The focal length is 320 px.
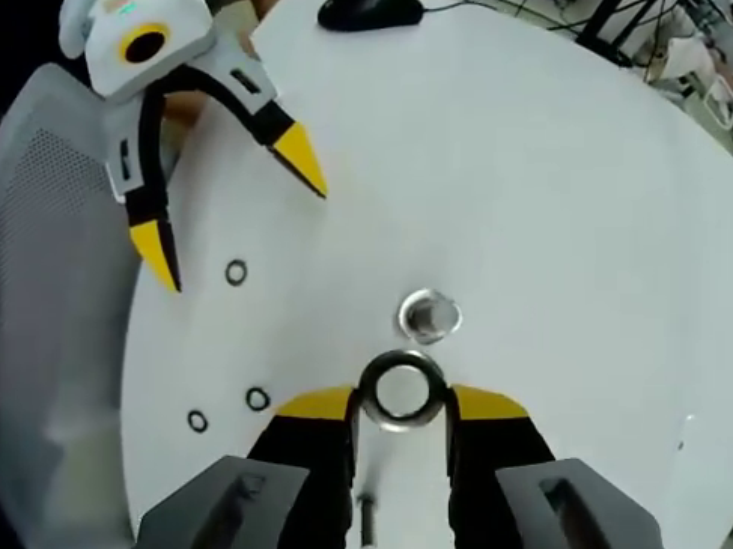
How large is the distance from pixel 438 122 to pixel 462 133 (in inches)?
0.87

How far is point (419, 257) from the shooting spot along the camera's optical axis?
0.223 m

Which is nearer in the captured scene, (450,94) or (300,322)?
(300,322)

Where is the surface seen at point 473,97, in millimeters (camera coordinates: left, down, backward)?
(-95, -159, -244)

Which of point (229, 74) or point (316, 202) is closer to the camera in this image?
point (229, 74)

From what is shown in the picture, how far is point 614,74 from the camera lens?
25.8cm

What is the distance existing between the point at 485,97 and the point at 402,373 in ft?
0.810

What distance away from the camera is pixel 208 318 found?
0.708 feet

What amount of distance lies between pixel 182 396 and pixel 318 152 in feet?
0.722

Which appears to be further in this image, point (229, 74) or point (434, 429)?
point (434, 429)

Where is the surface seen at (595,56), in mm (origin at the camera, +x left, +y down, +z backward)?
(-296, -281, -261)

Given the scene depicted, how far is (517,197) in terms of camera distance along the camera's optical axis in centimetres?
23.0

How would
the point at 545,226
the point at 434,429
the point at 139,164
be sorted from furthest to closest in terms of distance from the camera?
the point at 545,226 > the point at 434,429 > the point at 139,164

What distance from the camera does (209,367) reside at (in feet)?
0.692

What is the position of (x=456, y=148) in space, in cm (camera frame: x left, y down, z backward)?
(-7.2, -10.2, -23.6)

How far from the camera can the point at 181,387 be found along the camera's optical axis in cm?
20.8

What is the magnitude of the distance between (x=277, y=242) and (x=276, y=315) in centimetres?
5.2

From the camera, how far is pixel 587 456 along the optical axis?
0.655 feet

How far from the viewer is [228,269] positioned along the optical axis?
0.724ft

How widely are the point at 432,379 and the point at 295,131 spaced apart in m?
0.153

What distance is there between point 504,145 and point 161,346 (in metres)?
0.329

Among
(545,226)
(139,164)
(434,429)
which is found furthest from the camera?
(545,226)

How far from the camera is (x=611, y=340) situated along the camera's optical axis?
0.214m
